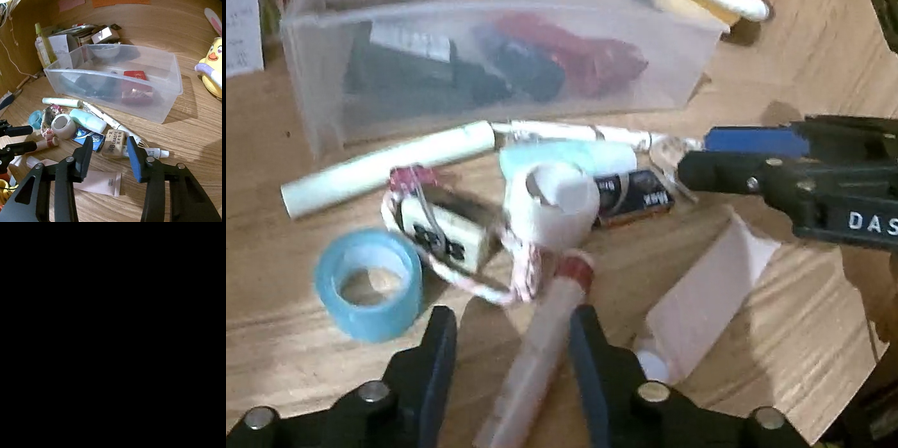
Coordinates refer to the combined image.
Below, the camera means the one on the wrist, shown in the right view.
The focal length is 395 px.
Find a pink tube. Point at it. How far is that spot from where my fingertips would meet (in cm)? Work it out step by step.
Where the fingertips would meet: pixel (513, 322), depth ≈ 13.1 cm
Pink tube: pixel (538, 362), depth ≈ 12.2 cm
Forward = object depth - fingertip depth = 12.2 - 13.1 = -0.9 cm
Right of the fingertips ≈ 0.8 cm
Down from the fingertips ≈ 1.2 cm
Total distance = √(forward² + right² + down²) = √((-0.9)² + 0.8² + 1.2²) = 1.7 cm
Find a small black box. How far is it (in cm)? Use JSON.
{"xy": [634, 201], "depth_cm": 18.8}
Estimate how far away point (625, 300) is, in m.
0.160
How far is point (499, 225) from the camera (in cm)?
15.8
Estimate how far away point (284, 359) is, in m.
0.121
